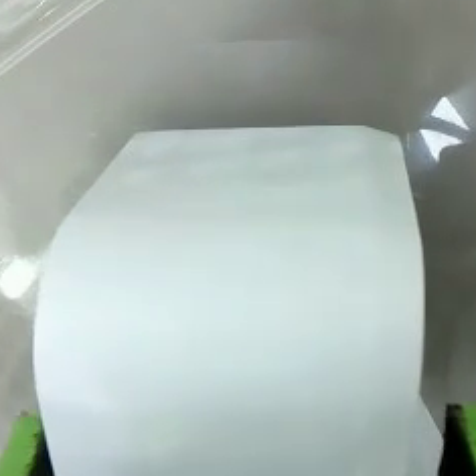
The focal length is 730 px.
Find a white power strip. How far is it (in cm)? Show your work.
Location: (227, 312)
Edges: (37, 395), (418, 395)
Apparent size = 418 − 37 = 381 px
Real size ≈ 4.7 cm
Depth = focal length × real size / apparent size = 730 × 4.7 / 381 = 9.0 cm
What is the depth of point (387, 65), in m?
0.139
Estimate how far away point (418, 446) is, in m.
0.175
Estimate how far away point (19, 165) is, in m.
0.157
